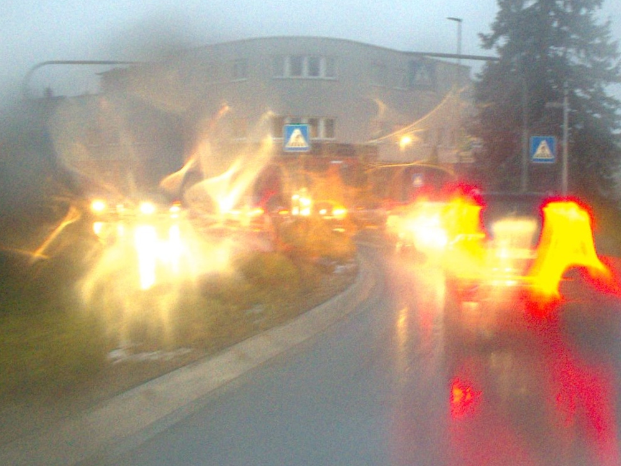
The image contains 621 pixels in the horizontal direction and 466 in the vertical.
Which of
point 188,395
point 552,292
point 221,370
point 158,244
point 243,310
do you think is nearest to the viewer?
point 188,395

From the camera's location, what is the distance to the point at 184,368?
8.32 metres

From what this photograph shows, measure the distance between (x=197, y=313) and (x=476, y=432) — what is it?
4568 millimetres

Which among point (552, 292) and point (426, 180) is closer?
point (552, 292)

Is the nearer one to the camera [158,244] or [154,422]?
[154,422]

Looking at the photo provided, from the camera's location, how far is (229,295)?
10.5 m

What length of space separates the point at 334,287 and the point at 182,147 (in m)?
53.8

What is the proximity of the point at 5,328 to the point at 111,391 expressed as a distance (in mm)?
1162

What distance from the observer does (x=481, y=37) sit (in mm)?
43883

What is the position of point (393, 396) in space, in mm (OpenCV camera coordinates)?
(660, 1226, 7953)

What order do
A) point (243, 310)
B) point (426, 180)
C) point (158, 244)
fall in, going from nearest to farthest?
point (243, 310)
point (158, 244)
point (426, 180)

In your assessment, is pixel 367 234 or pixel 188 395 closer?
pixel 188 395

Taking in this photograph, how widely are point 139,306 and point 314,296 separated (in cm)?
465

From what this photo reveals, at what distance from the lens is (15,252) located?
21.9 feet

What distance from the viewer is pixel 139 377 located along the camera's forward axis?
8.04 m

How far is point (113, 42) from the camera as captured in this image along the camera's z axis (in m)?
34.9

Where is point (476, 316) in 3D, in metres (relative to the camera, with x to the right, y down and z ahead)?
(2.05, 0.99, 12.38)

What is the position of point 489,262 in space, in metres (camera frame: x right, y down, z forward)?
(2.22, 0.35, 12.37)

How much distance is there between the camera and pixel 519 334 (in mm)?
12265

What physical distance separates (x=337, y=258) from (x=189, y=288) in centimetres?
846

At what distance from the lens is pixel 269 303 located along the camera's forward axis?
10.9m

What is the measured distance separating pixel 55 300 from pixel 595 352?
7565 mm

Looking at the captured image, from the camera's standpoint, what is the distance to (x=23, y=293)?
21.7 feet
